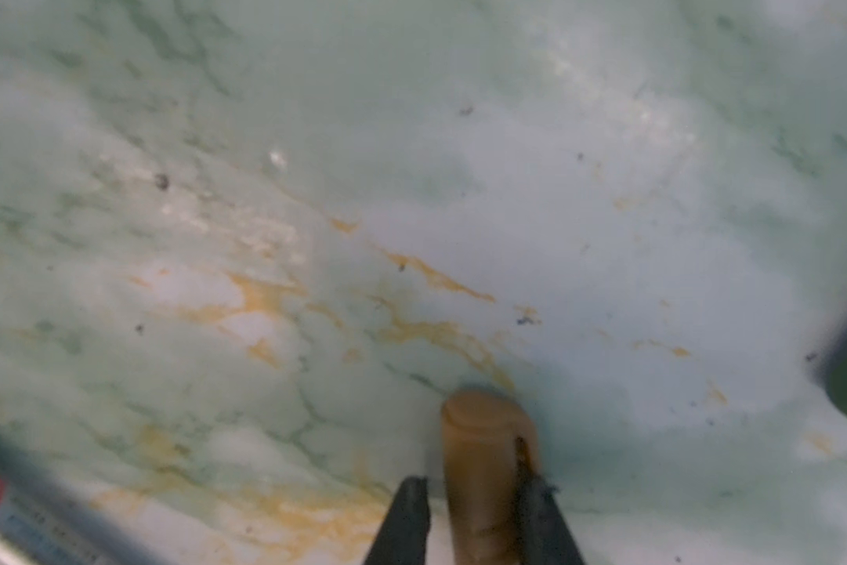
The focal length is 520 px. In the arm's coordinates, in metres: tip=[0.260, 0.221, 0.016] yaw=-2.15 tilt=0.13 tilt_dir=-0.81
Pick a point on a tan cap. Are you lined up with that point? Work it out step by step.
Tan cap: at (482, 530)
Where the gripper would land: (466, 504)
Offset right in the image ≈ 0.003 m
Offset up in the image ≈ -0.001 m
Image right, in the arm's axes = (cos(yaw), sin(yaw)) = (cos(-2.15), sin(-2.15)) = (-0.547, -0.837)
Image up, in the arm's axes = (-sin(yaw), cos(yaw)) = (0.837, -0.547)
Move = offset right · image right + offset up · image up = 0.003 · (-0.547, -0.837) + (-0.001) · (0.837, -0.547) = (-0.002, -0.002) m
Goal = tip + move = (0.260, 0.221) + (-0.002, -0.002) = (0.258, 0.219) m
Length of the move = √((-0.002)² + (-0.002)²) = 0.003 m
Lined up (within 0.02 m)? 0.003 < 0.02, so yes
